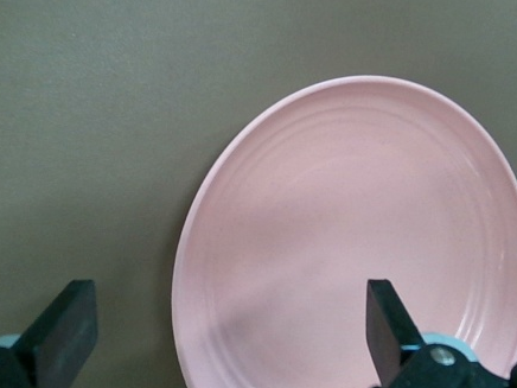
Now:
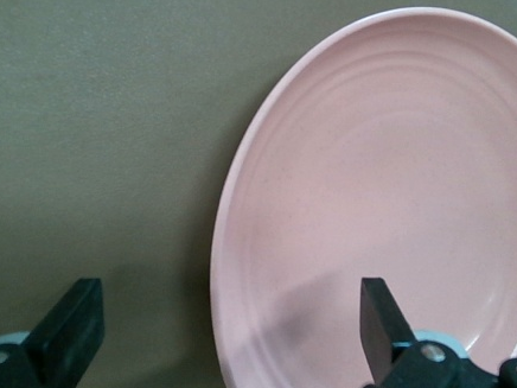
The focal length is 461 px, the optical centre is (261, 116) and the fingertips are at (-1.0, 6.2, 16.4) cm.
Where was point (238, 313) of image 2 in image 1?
[198, 311]
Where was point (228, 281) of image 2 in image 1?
[188, 286]
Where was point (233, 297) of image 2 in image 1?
[193, 298]
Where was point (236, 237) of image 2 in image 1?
[196, 254]
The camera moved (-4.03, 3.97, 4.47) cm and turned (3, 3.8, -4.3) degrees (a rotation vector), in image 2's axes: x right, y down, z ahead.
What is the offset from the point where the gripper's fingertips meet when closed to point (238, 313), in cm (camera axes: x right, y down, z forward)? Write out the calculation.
In image 1: (198, 311)
Lens distortion: small
With the camera's turn undone = (198, 311) rotated by (-3, -3.8, 4.3) degrees = (149, 336)
Parallax in x = 149 - 238 = -89 px
Pixels from centre = 149 - 261 = -112 px
Depth = (focal length * move right - pixels from centre * move ahead) / parallax = (461 * (-4.03) - (-112) * 4.47) / (-89) = (-1857.83 - (-500.64)) / (-89) = -1357.19 / (-89) = 15.2 cm
Right of the camera = (x - centre x) * depth / focal length = (238 - 261) * 15.2 / 461 = -0.8 cm
Down from the camera = (y - centre y) * depth / focal length = (313 - 116) * 15.2 / 461 = 6.5 cm
Offset = (right, down, depth) - fingertips = (-0.8, 6.5, 15.2) - (-1.0, 6.2, 16.4) = (0.2, 0.3, -1.2) cm
Between the fingers? yes
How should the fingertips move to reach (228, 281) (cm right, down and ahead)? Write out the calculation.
In image 1: (188, 286)
Lens distortion: small
With the camera's turn undone = (188, 286) rotated by (-3, -3.8, 4.3) degrees = (140, 309)
Parallax in x = 140 - 228 = -88 px
Pixels from centre = 140 - 261 = -121 px
Depth = (focal length * move right - pixels from centre * move ahead) / parallax = (461 * (-4.03) - (-121) * 4.47) / (-88) = (-1857.83 - (-540.87)) / (-88) = -1316.96 / (-88) = 15.0 cm
Right of the camera = (x - centre x) * depth / focal length = (228 - 261) * 15.0 / 461 = -1.1 cm
Down from the camera = (y - centre y) * depth / focal length = (281 - 116) * 15.0 / 461 = 5.4 cm
Offset = (right, down, depth) - fingertips = (-1.1, 5.4, 15.0) - (-1.0, 6.2, 16.4) = (-0.1, -0.8, -1.4) cm
Between the fingers? yes
